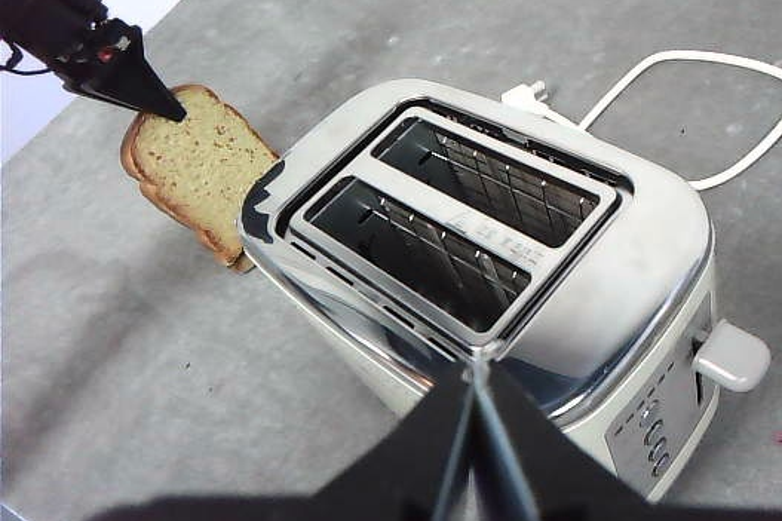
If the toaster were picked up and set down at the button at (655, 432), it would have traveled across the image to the right.
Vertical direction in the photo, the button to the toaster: up.
